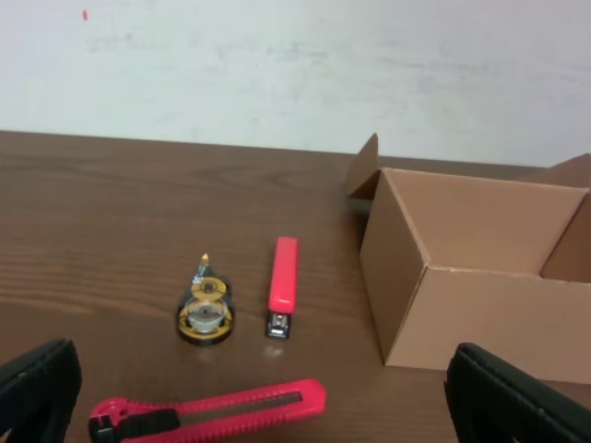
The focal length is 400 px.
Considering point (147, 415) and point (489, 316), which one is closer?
point (147, 415)

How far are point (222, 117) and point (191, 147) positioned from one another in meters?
0.063

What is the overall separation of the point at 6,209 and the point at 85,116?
21.2 centimetres

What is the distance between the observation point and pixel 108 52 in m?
0.515

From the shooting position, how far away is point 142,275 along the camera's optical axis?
348mm

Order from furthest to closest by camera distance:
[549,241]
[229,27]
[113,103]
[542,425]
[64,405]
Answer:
[113,103]
[229,27]
[549,241]
[64,405]
[542,425]

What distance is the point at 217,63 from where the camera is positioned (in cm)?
53.8

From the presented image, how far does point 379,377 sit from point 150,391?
0.531 ft

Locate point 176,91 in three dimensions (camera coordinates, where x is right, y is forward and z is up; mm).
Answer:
(-169, 553, 184)

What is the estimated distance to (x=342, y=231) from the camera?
449mm

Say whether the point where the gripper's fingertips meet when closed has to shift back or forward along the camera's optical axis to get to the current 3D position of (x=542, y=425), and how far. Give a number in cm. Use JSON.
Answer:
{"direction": "back", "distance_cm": 2.6}

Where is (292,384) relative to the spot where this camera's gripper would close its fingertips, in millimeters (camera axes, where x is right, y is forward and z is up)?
(6, 174, -76)

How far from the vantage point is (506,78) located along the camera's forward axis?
0.589 meters

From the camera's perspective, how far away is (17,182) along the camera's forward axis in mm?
446

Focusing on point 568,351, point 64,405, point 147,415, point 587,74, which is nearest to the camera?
point 64,405

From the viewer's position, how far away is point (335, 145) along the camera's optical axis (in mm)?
621

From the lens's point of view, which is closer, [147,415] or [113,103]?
[147,415]

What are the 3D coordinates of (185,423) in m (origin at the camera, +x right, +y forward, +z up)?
(-0.067, 0.235, -0.122)

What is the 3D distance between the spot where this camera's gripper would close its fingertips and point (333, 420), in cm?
19.5

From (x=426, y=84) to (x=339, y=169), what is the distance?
17.2 cm

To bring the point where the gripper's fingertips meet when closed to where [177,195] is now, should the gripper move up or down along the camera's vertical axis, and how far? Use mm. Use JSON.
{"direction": "up", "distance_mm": 66}

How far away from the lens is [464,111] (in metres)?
0.611

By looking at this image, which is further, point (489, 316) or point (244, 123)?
point (244, 123)

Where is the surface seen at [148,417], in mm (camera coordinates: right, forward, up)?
(-88, 231, -117)

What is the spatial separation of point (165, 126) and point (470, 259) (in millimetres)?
440

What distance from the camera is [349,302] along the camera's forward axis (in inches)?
14.08

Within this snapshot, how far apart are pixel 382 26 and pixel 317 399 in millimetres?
473
